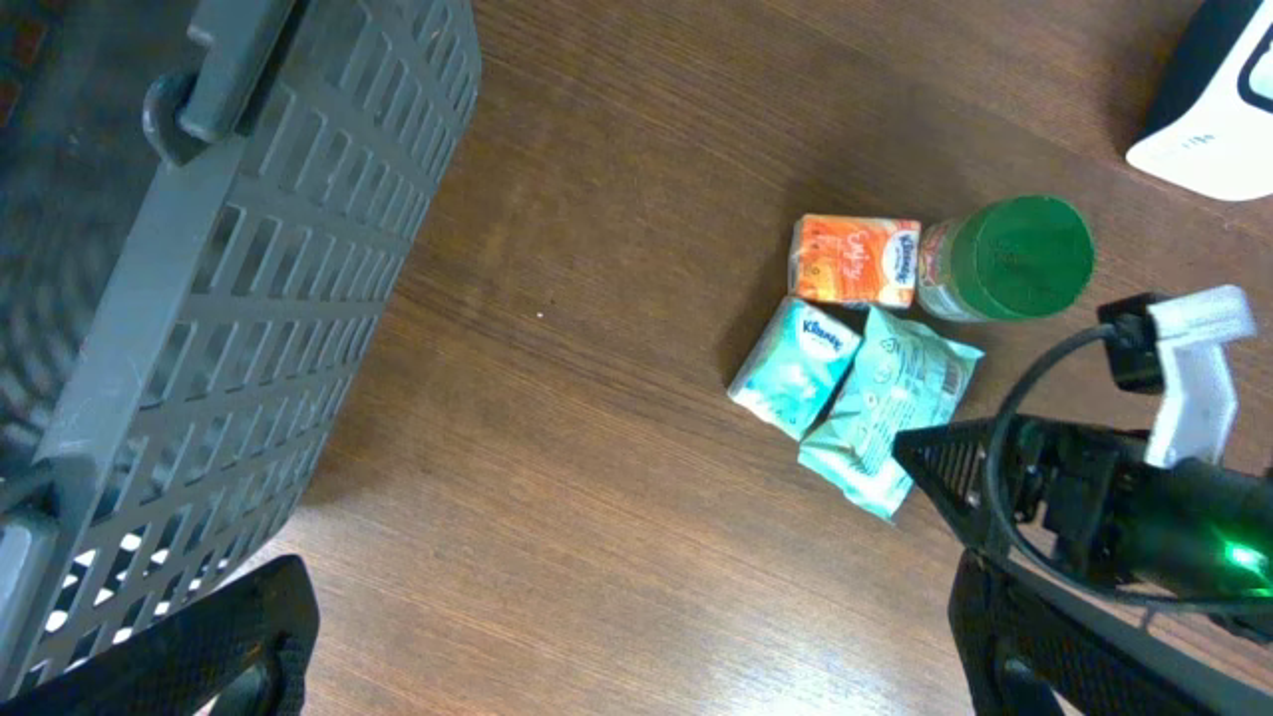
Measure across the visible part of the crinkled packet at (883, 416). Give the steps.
Real size ≈ 11.2 cm
Opposite edges: (845, 491), (929, 329)
Apparent size = sqrt((929 - 845)^2 + (491 - 329)^2) = 182 px
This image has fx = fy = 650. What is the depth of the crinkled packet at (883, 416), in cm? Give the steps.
Distance = focal length * real size / apparent size = 650 * 11.2 / 182 = 40.0 cm
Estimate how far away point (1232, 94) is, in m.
0.355
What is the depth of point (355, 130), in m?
0.235
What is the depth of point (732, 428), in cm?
42.2
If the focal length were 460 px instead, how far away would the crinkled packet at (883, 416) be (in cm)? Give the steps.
Distance = focal length * real size / apparent size = 460 * 11.2 / 182 = 28.3 cm
